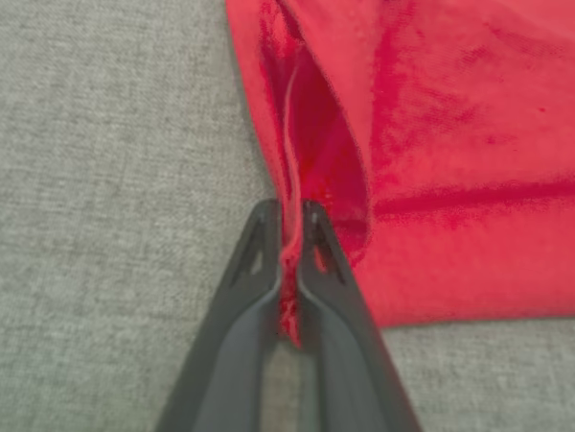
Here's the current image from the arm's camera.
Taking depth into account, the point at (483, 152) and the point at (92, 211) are 9.0 centimetres apart.
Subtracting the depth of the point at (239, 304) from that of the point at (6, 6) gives 4.5 centimetres.
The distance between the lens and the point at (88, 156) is 10.2 centimetres.
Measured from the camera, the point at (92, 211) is 9.6 centimetres away.
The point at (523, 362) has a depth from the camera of 9.7 centimetres.
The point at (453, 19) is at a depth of 10.8 centimetres.
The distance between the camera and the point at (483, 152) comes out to 11.3 centimetres.
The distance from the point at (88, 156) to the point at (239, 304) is 5.3 centimetres.
